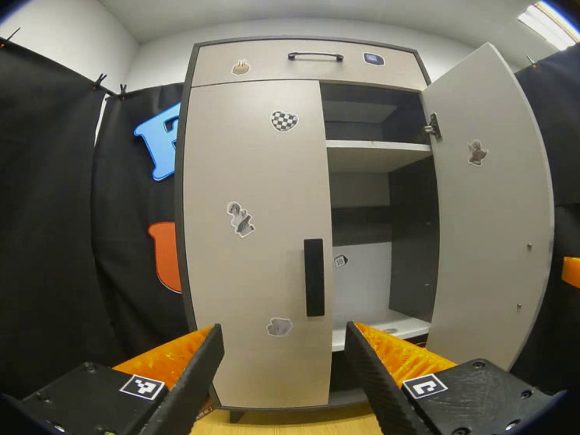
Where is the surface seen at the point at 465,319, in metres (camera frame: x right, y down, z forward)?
(0.305, 0.200, 0.320)

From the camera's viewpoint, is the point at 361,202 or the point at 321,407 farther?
the point at 361,202

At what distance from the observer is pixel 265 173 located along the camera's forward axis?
40.5 cm

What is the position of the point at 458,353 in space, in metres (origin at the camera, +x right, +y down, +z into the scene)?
(0.308, 0.281, 0.312)

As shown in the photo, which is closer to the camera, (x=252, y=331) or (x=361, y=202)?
(x=252, y=331)

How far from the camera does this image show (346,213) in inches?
26.77

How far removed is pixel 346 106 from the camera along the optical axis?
549 millimetres

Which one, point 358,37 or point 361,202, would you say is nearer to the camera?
point 361,202

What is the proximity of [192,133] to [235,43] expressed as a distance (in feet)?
0.873

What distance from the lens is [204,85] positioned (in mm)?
402

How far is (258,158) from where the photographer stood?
40.5 cm

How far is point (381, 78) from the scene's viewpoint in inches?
16.58

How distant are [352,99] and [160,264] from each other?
0.862m

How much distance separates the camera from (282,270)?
40.4cm

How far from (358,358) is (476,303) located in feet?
1.078

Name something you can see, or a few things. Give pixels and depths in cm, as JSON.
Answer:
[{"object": "black vertical handle", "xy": [314, 276], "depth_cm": 39.1}, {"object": "tall grey double-door shoe cabinet", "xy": [293, 61], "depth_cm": 41.4}]

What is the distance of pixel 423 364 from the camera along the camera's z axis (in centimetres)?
8.3

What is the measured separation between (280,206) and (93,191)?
854 millimetres
